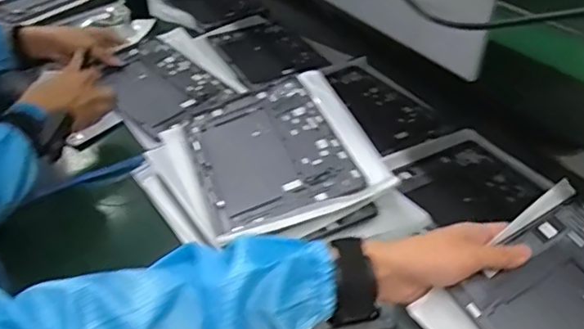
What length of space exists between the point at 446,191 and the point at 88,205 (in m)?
0.482

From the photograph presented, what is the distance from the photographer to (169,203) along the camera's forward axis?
2.400 ft

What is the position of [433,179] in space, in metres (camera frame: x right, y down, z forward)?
(0.184, 0.020, 0.742)

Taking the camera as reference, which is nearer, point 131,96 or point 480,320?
point 480,320

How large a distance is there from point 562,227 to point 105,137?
2.110 feet

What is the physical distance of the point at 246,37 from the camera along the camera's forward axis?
1.106 m

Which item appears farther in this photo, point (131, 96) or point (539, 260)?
point (131, 96)

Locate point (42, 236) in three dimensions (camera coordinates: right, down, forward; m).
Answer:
(-0.347, 0.100, 0.769)

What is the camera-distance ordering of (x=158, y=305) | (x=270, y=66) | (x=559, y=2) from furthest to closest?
(x=559, y=2) → (x=270, y=66) → (x=158, y=305)

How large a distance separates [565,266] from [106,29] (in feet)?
3.132

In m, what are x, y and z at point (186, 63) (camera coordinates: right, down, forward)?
(-0.186, -0.177, 0.979)

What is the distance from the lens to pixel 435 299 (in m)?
0.463

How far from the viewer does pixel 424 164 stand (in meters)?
0.756

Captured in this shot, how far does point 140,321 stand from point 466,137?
0.560 metres

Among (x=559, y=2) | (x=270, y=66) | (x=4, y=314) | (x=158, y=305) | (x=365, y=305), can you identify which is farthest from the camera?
(x=559, y=2)

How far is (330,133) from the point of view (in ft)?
2.255

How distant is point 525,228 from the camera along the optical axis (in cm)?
49.9

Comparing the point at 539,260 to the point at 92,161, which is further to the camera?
the point at 92,161

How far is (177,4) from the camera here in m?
1.328

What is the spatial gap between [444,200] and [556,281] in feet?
0.851

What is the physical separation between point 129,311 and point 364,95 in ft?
2.112

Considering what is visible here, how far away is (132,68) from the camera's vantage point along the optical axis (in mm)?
987

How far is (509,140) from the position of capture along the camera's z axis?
4.112 ft
